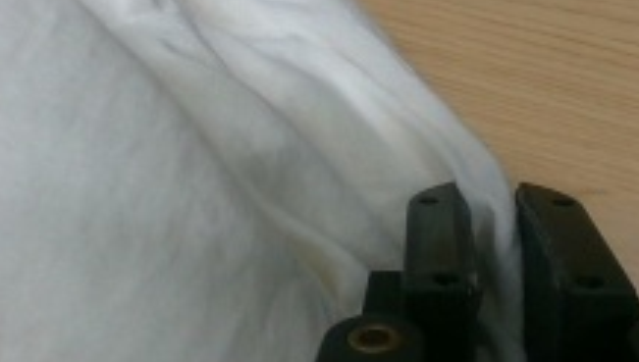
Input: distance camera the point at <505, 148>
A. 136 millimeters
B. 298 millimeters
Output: A.
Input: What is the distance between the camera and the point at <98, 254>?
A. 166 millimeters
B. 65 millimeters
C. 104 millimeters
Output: C.
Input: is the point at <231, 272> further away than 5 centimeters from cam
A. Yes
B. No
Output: A.
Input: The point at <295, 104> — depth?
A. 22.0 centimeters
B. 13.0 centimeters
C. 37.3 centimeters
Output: B.
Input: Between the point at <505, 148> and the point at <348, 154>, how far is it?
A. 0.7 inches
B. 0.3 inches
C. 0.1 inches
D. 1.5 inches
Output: D.
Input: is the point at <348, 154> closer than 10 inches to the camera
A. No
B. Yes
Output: B.
